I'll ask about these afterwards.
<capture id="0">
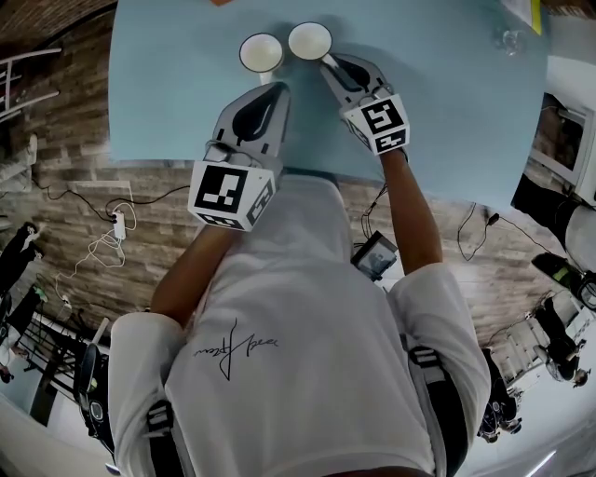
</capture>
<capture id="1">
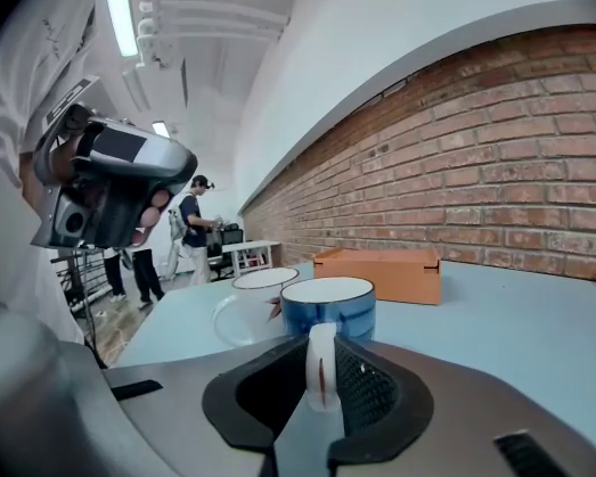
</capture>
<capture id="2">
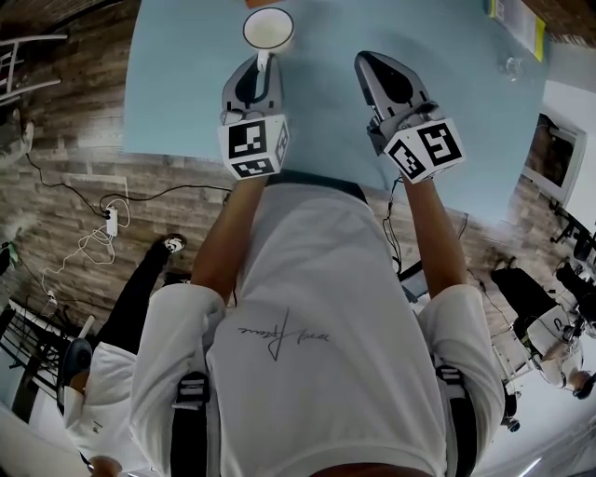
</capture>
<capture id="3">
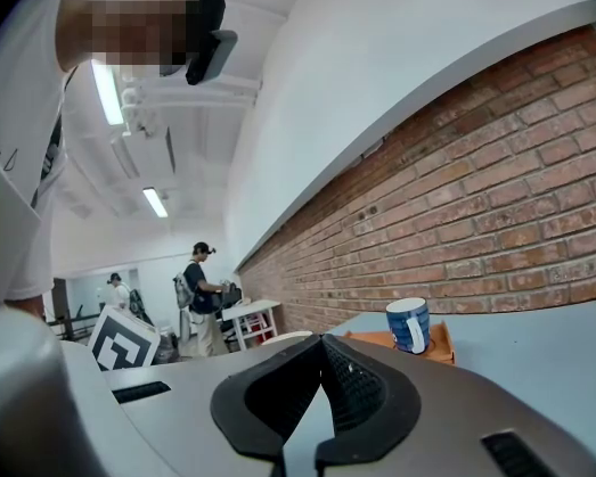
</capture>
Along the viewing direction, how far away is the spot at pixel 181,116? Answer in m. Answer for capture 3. Its depth is about 1.761m.
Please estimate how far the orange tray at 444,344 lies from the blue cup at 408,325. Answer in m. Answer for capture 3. About 0.096m.
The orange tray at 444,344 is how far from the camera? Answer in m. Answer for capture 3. 0.205m from the camera.
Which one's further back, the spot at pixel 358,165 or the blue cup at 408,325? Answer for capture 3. The spot at pixel 358,165 is the more distant one.
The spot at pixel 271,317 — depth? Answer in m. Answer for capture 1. The spot at pixel 271,317 sits about 0.161m away.
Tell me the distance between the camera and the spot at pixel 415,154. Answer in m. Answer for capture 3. Roughly 0.479m.
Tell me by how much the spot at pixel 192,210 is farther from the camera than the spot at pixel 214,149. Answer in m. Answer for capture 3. That's about 1.535m.
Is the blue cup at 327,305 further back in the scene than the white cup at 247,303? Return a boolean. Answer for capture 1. False
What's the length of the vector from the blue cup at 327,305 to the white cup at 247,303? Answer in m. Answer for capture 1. Somewhere around 0.089m.
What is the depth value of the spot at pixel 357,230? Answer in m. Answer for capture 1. The spot at pixel 357,230 sits about 0.811m away.
